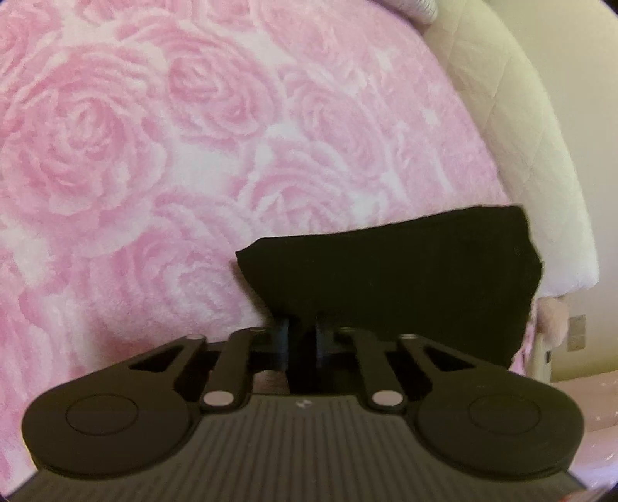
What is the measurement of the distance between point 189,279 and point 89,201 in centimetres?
6.7

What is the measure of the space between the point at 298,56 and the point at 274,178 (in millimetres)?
155

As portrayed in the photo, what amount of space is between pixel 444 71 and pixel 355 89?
1.725ft

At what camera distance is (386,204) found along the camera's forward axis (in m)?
0.269

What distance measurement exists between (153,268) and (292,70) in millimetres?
211

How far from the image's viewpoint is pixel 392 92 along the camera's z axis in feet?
1.152

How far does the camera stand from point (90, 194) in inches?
4.40

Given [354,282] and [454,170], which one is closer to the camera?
[354,282]

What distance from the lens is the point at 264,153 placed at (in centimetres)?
18.8

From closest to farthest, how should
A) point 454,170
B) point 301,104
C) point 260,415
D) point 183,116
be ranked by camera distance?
1. point 260,415
2. point 183,116
3. point 301,104
4. point 454,170

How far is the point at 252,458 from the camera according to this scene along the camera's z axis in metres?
0.044

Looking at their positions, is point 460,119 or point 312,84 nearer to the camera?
point 312,84

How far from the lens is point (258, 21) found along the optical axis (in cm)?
21.8

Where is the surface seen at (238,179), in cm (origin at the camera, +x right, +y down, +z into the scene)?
(-4.1, -4.2, 16.9)

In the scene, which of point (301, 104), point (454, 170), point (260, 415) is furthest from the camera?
point (454, 170)

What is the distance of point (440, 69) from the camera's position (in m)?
0.579

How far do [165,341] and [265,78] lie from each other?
0.671 feet

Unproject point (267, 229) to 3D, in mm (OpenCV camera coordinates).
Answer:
(-23, -12, 173)

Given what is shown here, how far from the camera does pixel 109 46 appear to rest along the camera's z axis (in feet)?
0.407

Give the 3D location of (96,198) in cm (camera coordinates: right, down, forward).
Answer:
(-10.4, -2.5, 11.3)

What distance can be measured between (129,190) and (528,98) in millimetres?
877

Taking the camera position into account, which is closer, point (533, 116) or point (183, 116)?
point (183, 116)

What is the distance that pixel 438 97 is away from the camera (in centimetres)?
48.0
